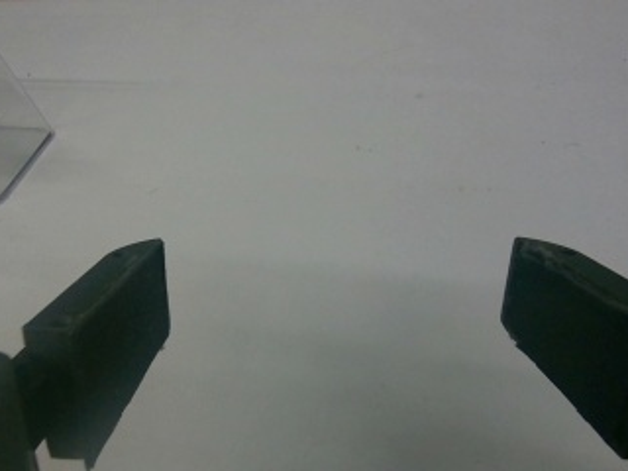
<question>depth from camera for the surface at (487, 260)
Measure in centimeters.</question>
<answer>The depth is 17.2cm.</answer>
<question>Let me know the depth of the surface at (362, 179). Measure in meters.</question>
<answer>About 0.201m from the camera.</answer>
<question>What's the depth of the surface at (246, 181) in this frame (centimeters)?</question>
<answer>Depth: 20.6cm.</answer>
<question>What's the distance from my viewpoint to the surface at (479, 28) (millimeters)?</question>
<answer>267mm or so.</answer>
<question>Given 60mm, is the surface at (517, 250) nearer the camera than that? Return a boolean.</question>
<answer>false</answer>
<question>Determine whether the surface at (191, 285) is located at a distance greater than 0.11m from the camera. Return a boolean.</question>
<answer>true</answer>
